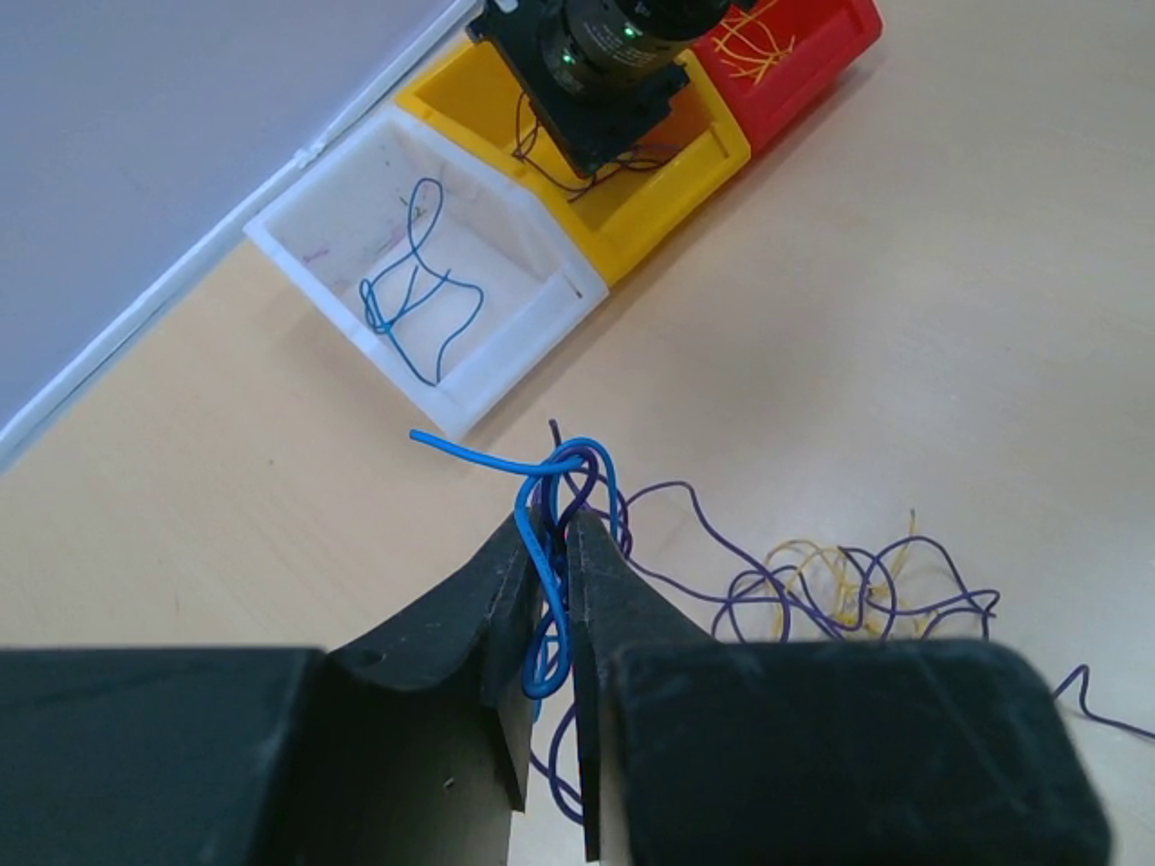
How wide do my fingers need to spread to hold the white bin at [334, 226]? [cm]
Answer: Around 11.6 cm across.
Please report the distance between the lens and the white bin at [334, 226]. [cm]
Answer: Around 43.7 cm.
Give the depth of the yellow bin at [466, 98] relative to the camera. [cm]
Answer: Close to 43.9 cm.
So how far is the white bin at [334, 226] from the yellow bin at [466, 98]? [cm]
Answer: 11.5 cm
